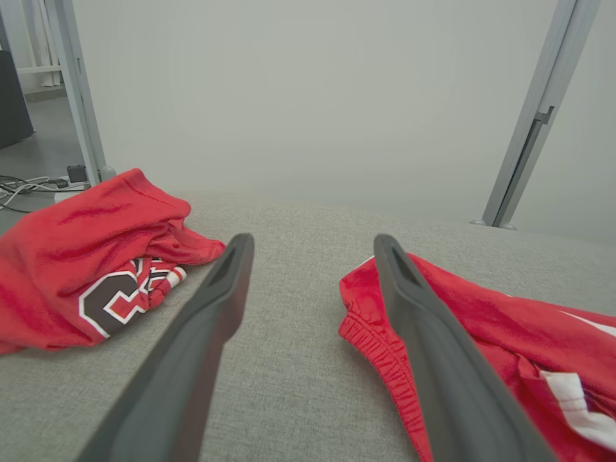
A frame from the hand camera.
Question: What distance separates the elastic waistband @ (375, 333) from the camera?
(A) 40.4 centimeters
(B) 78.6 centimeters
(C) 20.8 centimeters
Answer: C

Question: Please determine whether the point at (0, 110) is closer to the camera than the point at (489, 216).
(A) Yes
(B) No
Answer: B

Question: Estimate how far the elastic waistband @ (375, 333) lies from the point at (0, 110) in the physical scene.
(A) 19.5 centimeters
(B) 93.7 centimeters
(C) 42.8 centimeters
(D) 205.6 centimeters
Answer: D

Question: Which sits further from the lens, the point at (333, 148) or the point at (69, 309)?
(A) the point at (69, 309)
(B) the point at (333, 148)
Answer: B

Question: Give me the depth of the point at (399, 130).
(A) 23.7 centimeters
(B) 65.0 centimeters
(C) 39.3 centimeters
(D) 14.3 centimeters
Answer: B

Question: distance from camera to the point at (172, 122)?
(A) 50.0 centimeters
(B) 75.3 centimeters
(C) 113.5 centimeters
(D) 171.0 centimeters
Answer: B

